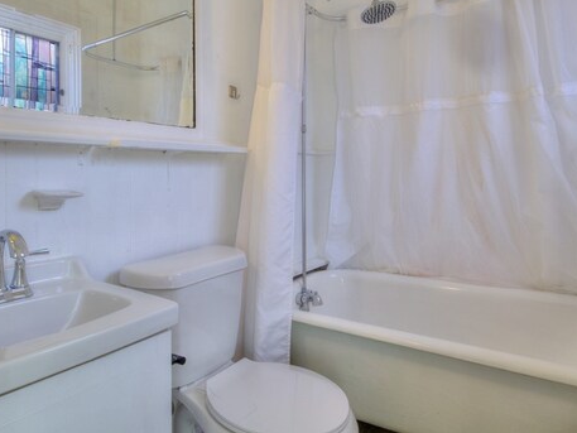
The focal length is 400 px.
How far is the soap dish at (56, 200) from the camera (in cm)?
115.6
